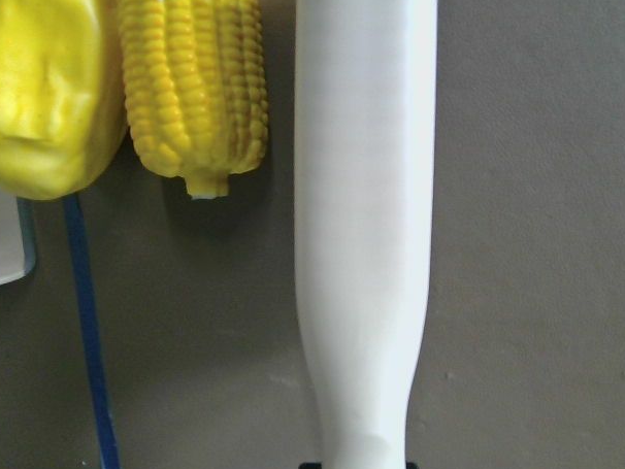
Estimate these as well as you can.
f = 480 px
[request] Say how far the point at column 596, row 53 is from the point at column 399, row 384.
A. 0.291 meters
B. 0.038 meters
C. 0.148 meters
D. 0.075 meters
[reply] C.
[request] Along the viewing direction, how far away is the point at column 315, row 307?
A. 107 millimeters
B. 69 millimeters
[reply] A.
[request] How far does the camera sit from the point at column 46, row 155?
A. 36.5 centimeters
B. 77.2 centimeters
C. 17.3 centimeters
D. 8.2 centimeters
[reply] C.
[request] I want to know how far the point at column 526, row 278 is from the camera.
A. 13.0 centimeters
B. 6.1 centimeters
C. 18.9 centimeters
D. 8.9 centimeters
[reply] C.
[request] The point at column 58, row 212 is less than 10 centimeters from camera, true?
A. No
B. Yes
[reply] A.
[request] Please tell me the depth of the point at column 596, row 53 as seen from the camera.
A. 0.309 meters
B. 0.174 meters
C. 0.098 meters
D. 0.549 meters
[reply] B.
